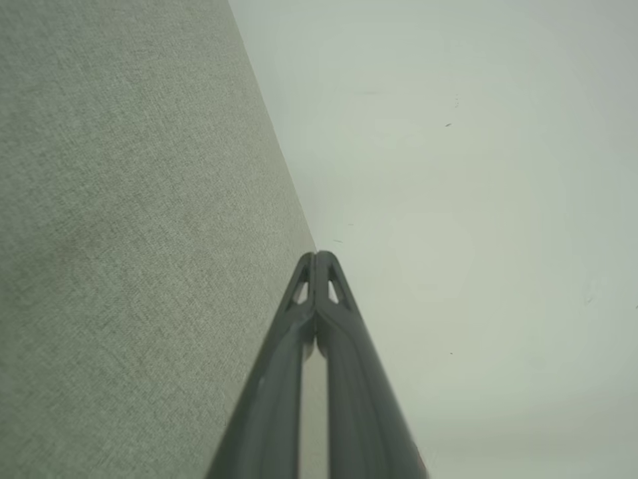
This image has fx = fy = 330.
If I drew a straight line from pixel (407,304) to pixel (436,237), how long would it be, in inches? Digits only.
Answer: 7.1
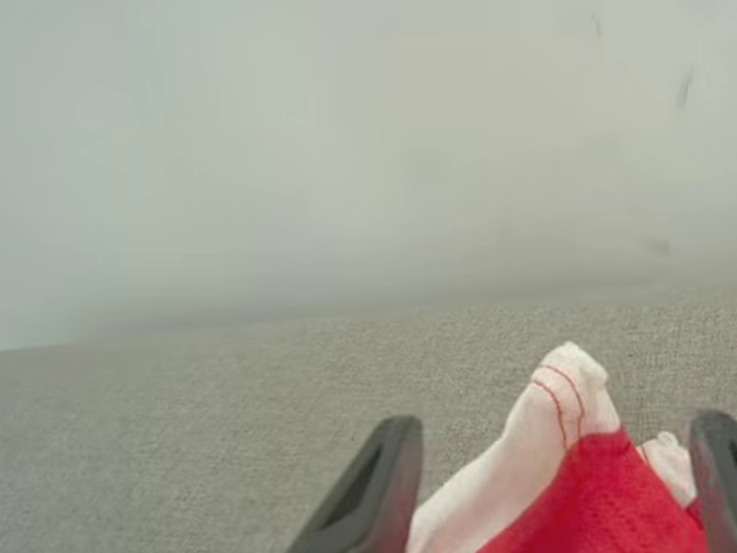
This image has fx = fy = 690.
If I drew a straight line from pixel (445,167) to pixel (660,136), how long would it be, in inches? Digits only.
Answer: 4.6
